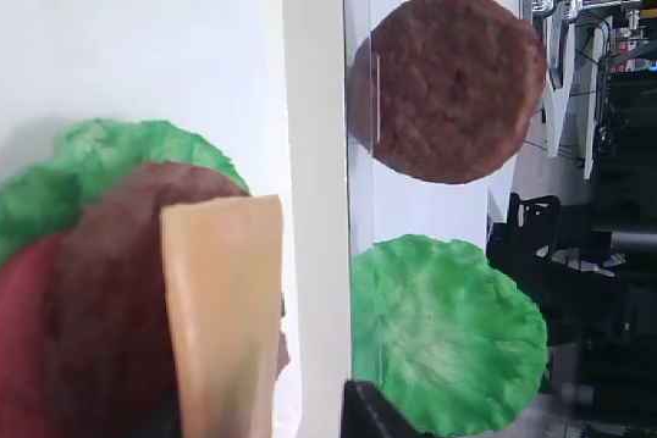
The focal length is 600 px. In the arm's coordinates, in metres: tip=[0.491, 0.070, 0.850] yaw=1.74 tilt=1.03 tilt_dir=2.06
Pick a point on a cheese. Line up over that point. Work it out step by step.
Cheese: at (225, 354)
Where the gripper would land: (244, 397)
Gap right in the picture ~ -0.007 m
Gap up in the picture ~ 0.010 m
Picture right, in the arm's axes = (cos(yaw), sin(yaw)) = (cos(1.74), sin(1.74)) = (-0.168, 0.986)
Picture up, in the arm's axes = (-sin(yaw), cos(yaw)) = (-0.986, -0.168)
Move = gap right * picture right + gap up * picture up = -0.007 * (-0.168, 0.986) + 0.010 * (-0.986, -0.168) = (-0.009, -0.009) m
New position = tip + move = (0.491, 0.070) + (-0.009, -0.009) = (0.482, 0.061) m
Length of the move = sqrt((-0.009)**2 + (-0.009)**2) = 0.013 m
Lined up before the move (within 0.02 m)? 0.013 < 0.02, so yes
